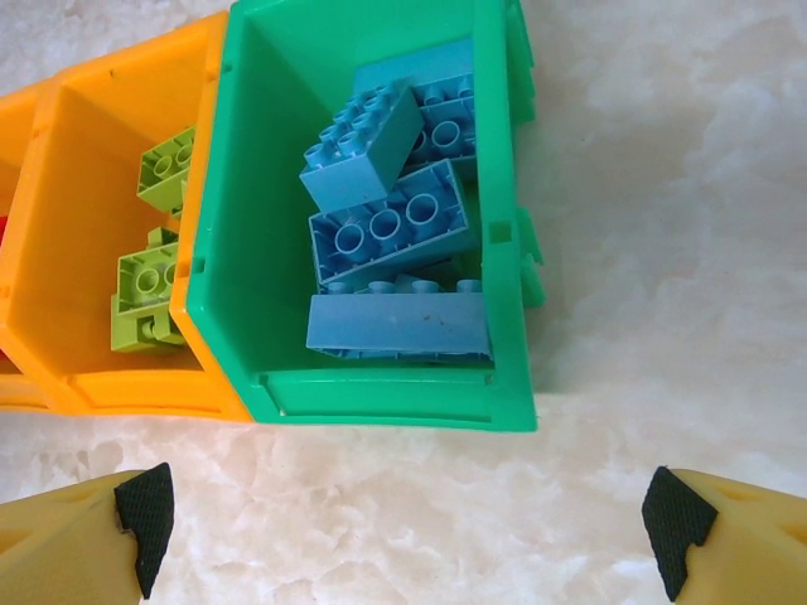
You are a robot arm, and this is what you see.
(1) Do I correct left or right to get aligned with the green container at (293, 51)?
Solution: Confirmed: left.
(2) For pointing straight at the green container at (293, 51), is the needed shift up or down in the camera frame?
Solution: Go up to aim at the green container at (293, 51).
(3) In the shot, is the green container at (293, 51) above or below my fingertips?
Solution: In the shot, the green container at (293, 51) is above the fingertips.
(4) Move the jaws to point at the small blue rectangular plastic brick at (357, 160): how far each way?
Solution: It needs 1.7 cm left and 4.2 cm up.
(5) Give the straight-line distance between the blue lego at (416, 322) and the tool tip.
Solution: roughly 7.5 cm
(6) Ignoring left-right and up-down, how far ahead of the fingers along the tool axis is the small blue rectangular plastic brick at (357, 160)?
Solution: 11.6 cm or so.
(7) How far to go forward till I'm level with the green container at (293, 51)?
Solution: Roughly 18.8 cm.
